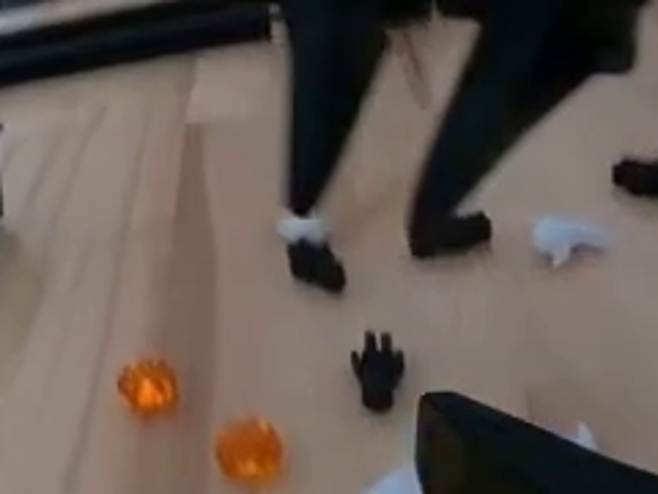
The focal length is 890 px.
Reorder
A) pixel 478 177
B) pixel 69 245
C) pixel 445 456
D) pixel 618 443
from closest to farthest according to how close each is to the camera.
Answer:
1. pixel 445 456
2. pixel 478 177
3. pixel 618 443
4. pixel 69 245

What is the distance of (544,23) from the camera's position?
0.23 m

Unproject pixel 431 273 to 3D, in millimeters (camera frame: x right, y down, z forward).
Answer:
(41, 11, 388)

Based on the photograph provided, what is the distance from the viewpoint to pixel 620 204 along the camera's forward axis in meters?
0.41

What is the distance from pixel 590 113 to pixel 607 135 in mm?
25

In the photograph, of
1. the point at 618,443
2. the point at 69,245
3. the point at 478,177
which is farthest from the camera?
the point at 69,245

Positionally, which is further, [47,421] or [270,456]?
[47,421]

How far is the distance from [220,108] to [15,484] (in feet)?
0.99

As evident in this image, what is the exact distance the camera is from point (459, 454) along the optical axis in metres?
0.10

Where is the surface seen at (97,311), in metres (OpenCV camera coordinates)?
(-0.106, 0.029, 0.393)

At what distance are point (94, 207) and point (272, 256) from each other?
0.392 ft

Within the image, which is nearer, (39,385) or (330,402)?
(330,402)

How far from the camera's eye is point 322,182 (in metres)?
0.25

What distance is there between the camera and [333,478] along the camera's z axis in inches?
11.84

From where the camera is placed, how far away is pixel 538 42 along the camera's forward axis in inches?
9.21

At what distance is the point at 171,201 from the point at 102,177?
0.191 ft

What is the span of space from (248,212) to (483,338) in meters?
0.15

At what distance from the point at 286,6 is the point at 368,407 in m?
0.14

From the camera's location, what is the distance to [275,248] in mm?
418

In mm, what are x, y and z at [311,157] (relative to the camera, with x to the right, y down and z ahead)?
(-6, -24, 248)

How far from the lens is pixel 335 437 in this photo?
1.037 ft

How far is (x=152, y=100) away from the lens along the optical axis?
1.908 feet
